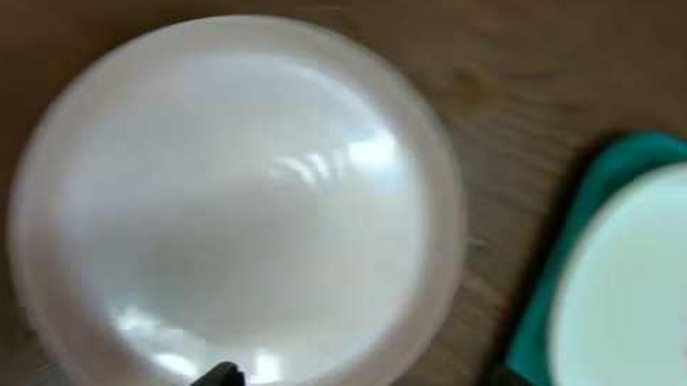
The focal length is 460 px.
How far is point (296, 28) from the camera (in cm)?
21.7
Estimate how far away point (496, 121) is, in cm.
25.2
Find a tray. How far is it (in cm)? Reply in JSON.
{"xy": [642, 151], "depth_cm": 26.4}
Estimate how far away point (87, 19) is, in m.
0.194
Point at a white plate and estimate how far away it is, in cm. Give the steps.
Location: (237, 228)
Opposite edges: (14, 184), (461, 262)
Size in pixels = √((461 - 14)² + (262 - 184)²) = 454 px
Real size ≈ 21.6 cm
Distance from the camera = focal length × real size / size in pixels = 460 × 21.6 / 454 = 21.9 cm
